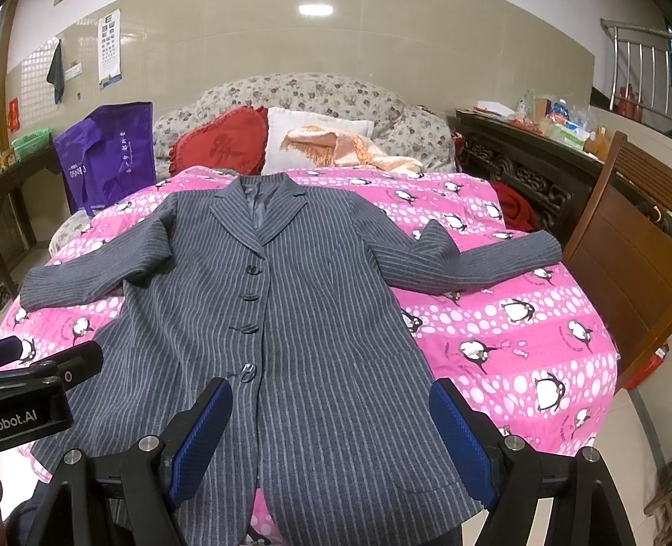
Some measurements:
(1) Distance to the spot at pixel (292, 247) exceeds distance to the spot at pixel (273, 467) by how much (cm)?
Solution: 25.5 centimetres
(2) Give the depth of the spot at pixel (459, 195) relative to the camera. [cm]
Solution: 74.3 centimetres
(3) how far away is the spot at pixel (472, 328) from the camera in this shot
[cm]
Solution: 38.3 centimetres
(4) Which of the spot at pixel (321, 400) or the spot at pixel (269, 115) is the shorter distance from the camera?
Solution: the spot at pixel (321, 400)
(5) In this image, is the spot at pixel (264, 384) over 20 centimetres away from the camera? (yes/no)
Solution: yes
